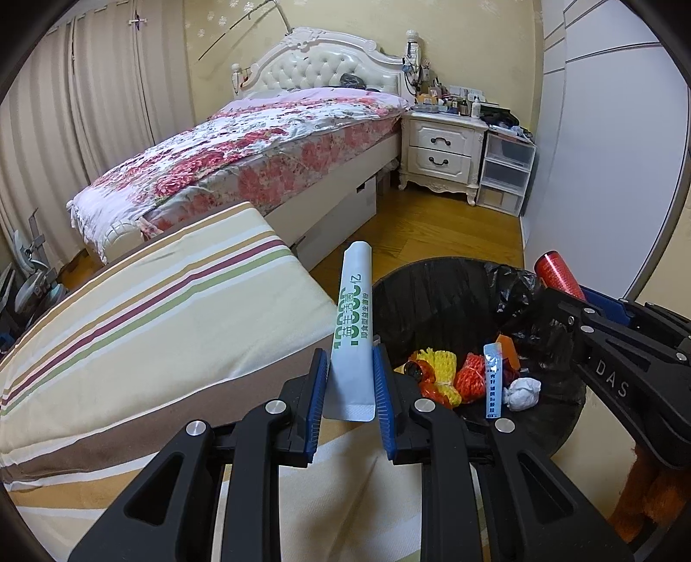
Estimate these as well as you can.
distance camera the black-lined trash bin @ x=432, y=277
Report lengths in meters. 0.323 m
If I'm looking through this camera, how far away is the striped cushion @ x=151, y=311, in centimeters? 19.3 cm
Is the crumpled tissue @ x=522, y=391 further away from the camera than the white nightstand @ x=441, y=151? No
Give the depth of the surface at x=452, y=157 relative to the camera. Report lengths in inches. 55.2 in
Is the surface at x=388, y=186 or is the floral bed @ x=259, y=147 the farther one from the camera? The surface at x=388, y=186
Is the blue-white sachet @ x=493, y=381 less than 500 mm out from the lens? Yes
